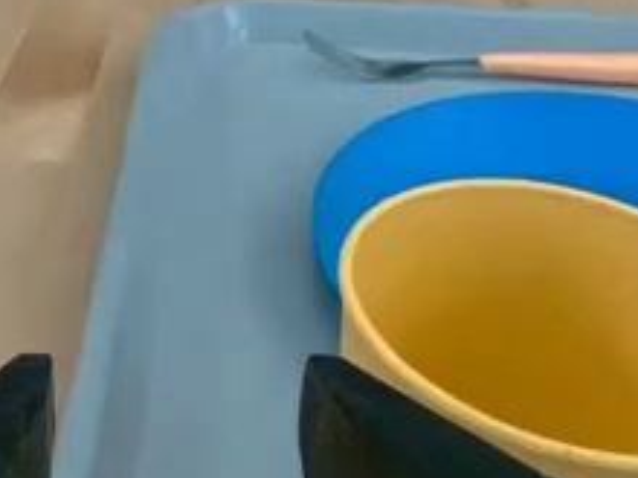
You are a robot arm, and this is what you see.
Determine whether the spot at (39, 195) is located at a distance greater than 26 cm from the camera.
yes

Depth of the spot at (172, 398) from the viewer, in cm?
29.6

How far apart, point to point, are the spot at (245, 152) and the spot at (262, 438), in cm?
17.1

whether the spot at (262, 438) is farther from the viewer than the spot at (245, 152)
no

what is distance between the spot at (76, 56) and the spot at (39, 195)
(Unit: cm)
13.9

